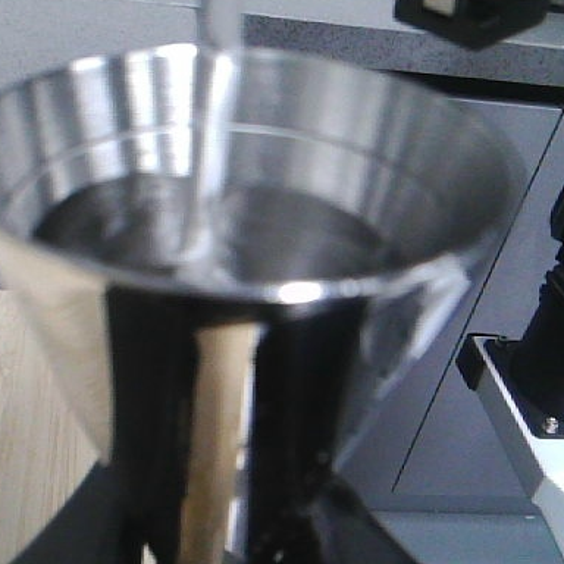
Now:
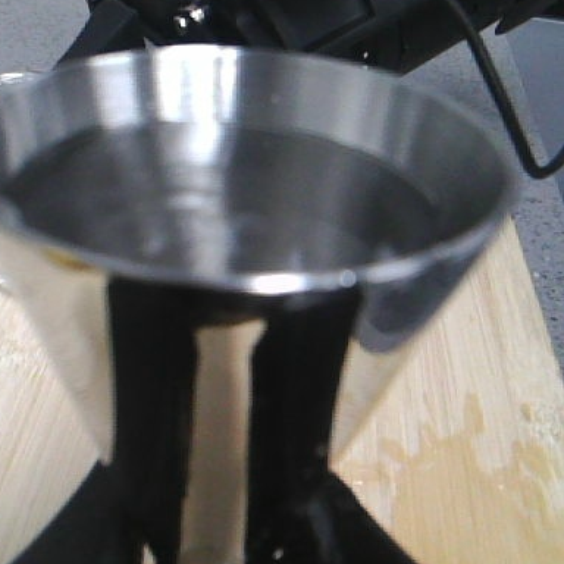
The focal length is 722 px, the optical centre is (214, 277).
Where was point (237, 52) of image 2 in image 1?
moved
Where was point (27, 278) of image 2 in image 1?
moved
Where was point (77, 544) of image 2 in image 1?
on the gripper
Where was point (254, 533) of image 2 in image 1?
on the gripper
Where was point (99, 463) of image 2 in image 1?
on the gripper
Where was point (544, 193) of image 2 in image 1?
hidden
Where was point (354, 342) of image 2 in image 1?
on the gripper
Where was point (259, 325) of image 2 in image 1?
moved
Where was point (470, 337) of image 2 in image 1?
hidden
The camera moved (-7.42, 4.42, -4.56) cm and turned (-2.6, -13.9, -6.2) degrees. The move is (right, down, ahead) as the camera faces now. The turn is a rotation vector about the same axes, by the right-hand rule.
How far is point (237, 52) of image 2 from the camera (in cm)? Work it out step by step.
Same point in image 1: it moved, so can't triangulate
Estimated depth ~ 10.5 cm
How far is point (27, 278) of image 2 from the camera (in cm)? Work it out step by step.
Same point in image 1: it moved, so can't triangulate
Estimated depth ~ 6.6 cm
